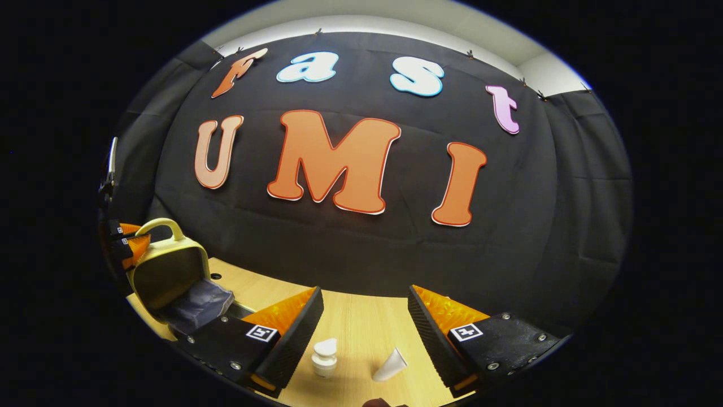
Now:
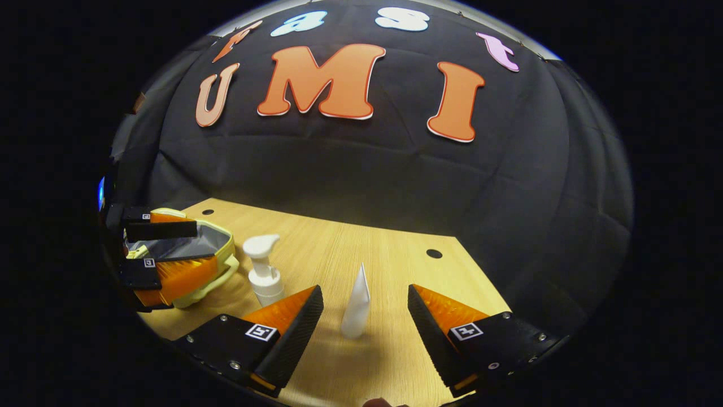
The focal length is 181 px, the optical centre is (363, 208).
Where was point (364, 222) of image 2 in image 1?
[370, 295]
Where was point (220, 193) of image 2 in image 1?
[224, 257]
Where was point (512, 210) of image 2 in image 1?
[499, 270]
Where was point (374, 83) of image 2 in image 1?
[387, 174]
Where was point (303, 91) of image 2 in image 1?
[316, 177]
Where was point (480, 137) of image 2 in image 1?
[476, 218]
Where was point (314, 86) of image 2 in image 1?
[328, 173]
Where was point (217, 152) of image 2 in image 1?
[222, 220]
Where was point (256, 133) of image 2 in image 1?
[266, 213]
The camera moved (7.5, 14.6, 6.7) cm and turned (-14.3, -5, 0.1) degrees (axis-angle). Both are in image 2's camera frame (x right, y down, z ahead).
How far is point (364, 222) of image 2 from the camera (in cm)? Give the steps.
Match in image 1: (370, 295)
Lens distortion: too large to triangulate
Estimated depth ~ 58.1 cm
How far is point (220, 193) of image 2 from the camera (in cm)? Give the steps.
Match in image 1: (224, 257)
Lens distortion: too large to triangulate
Estimated depth ~ 55.2 cm
